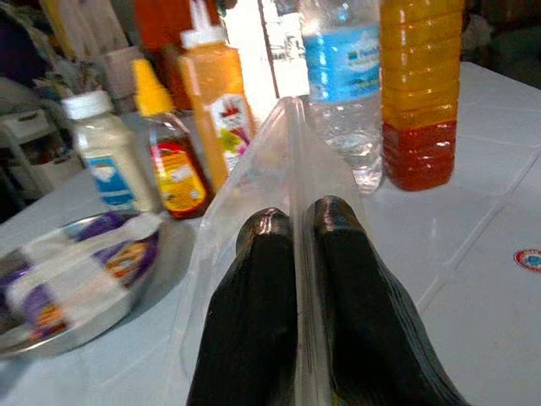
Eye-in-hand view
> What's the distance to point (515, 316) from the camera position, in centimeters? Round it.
Close to 18 cm.
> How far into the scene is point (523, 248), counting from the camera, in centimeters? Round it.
It's about 22 cm away.
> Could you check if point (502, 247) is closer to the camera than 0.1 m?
No
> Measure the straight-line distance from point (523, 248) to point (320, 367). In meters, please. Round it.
Straight line: 0.22 m.
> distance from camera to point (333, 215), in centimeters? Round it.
Roughly 8 cm from the viewpoint.
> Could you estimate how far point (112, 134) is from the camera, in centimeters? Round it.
Point (112, 134) sits about 34 cm away.
